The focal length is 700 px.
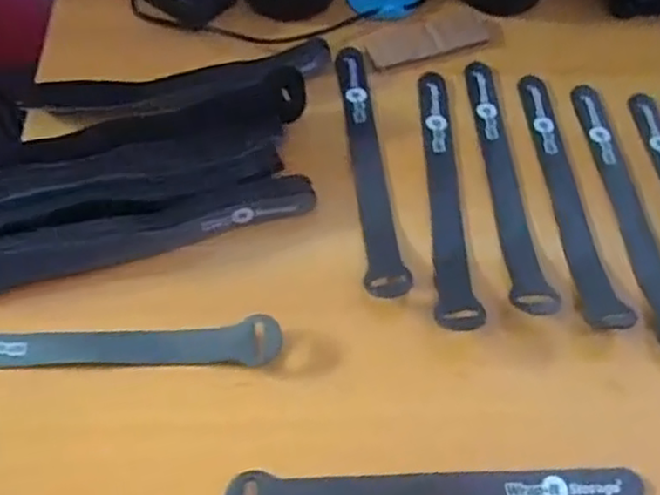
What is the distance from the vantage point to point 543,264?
0.403m

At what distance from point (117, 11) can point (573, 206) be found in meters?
0.369

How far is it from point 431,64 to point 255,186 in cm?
17.0

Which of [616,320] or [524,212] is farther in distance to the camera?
[524,212]

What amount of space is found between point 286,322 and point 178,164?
0.120 m

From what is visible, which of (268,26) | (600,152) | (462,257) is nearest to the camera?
(462,257)

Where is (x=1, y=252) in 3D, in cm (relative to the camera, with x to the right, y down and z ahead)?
(-18.2, 0.3, 39.2)

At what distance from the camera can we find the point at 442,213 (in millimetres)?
428

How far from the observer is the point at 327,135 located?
18.14 inches

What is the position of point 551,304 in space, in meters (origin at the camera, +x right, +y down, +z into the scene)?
(0.119, 0.031, 0.371)

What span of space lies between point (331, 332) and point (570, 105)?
0.246 metres

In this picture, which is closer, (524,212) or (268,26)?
(524,212)

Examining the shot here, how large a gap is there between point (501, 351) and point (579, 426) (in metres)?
0.055

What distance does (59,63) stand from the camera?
1.660ft

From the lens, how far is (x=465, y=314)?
1.210 feet

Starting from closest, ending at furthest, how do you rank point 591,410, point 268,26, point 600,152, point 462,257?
point 591,410, point 462,257, point 600,152, point 268,26

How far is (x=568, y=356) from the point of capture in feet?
1.232

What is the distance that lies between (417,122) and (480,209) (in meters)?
0.082

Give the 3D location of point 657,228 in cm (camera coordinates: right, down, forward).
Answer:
(20.2, -1.2, 42.1)

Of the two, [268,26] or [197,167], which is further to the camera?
[268,26]

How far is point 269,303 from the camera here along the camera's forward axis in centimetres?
39.2

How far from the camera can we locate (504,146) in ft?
1.512

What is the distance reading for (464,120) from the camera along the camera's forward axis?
18.55 inches
